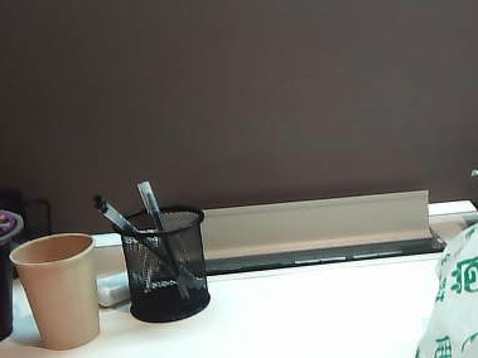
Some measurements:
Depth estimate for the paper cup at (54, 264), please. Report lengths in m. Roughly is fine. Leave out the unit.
0.50
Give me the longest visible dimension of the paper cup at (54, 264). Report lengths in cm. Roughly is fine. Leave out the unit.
11
